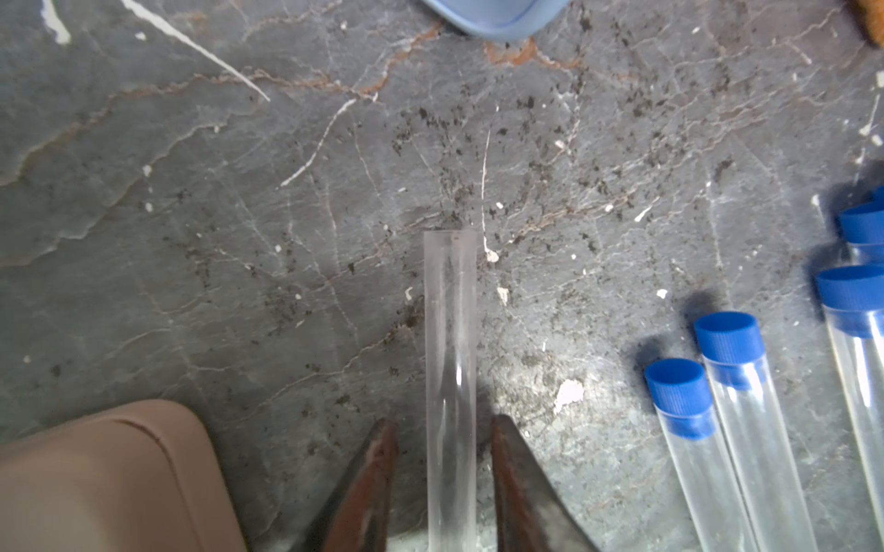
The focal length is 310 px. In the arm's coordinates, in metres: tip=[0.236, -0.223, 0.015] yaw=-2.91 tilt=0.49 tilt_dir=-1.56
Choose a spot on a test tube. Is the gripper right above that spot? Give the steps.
Test tube: at (446, 470)
Spot straight below the gripper: (441, 434)
Gap right in the picture ≈ 0.002 m
Gap up in the picture ≈ -0.011 m
Picture right, in the arm's axes = (cos(yaw), sin(yaw)) = (cos(-2.91), sin(-2.91)) = (-0.973, -0.230)
Picture up, in the arm's axes = (-sin(yaw), cos(yaw)) = (0.230, -0.973)
Move = gap right × picture right + gap up × picture up = 0.002 × (-0.973, -0.230) + (-0.011) × (0.230, -0.973) = (-0.004, 0.010) m
Goal = tip + move = (0.236, -0.223) + (-0.004, 0.010) = (0.232, -0.213) m
Distance to move = √((-0.004)² + 0.010²) = 0.011 m
Lined up (within 0.02 m)? 0.011 < 0.02, so yes
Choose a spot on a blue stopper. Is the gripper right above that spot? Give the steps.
Blue stopper: at (677, 376)
Spot straight below the gripper: (441, 434)
Gap right in the picture ≈ 0.073 m
Gap up in the picture ≈ 0.018 m
Picture right, in the arm's axes = (cos(yaw), sin(yaw)) = (cos(-2.91), sin(-2.91)) = (-0.973, -0.230)
Picture up, in the arm's axes = (-sin(yaw), cos(yaw)) = (0.230, -0.973)
Move = gap right × picture right + gap up × picture up = 0.073 × (-0.973, -0.230) + 0.018 × (0.230, -0.973) = (-0.067, -0.034) m
Goal = tip + move = (0.236, -0.223) + (-0.067, -0.034) = (0.169, -0.257) m
Distance to move = √((-0.067)² + (-0.034)²) = 0.075 m
Lined up (within 0.02 m)? 0.075 ≥ 0.02, so no
